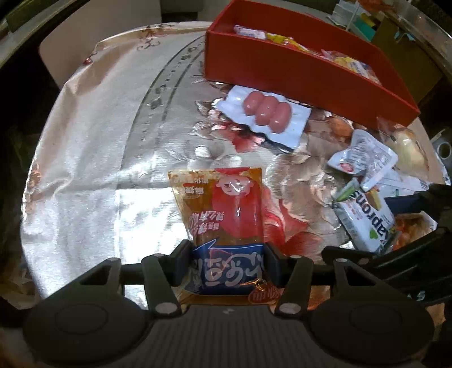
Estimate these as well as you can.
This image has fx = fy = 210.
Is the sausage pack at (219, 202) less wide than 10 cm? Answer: Yes
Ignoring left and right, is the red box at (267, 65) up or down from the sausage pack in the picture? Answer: Up
